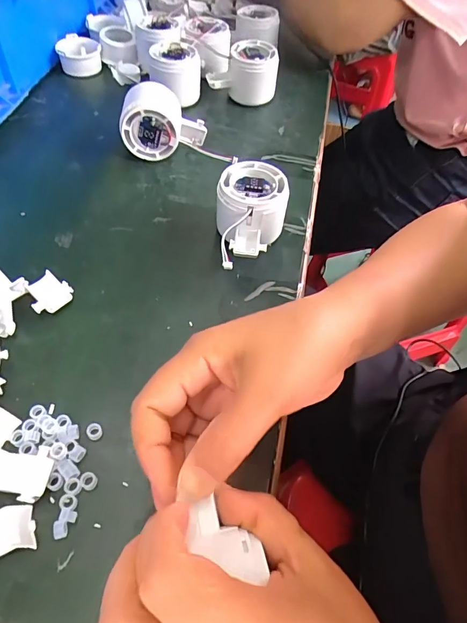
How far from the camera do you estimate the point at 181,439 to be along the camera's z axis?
22.1 centimetres

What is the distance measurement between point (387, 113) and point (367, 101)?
1.486m

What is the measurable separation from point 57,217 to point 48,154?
103mm

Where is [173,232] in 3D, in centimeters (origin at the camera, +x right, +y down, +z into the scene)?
(-5.3, -7.1, 35.4)

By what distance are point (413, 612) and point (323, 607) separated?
0.274m

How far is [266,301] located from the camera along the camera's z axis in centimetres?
31.7

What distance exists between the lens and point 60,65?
0.495m

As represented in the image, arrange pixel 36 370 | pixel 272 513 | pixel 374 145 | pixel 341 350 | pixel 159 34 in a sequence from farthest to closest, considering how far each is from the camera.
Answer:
pixel 374 145
pixel 159 34
pixel 36 370
pixel 341 350
pixel 272 513

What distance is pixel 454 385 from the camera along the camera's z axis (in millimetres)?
444

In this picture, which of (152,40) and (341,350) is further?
(152,40)

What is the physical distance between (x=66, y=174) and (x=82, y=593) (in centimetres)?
35.2

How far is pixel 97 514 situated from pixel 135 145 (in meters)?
0.325

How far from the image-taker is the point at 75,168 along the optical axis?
40.3 cm

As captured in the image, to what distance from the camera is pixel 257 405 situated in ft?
0.605

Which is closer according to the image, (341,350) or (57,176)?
(341,350)

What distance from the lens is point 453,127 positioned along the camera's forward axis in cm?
63.3

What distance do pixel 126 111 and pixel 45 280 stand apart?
18.2cm

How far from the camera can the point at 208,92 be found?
0.481 m

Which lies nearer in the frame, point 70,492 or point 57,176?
point 70,492

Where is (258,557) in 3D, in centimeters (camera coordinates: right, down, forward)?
(1.1, 10.4, 16.9)

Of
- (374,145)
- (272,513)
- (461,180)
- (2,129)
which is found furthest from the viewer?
(374,145)

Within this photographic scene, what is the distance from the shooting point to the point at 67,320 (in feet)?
0.966

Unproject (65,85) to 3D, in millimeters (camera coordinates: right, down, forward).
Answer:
(-205, -276, 487)
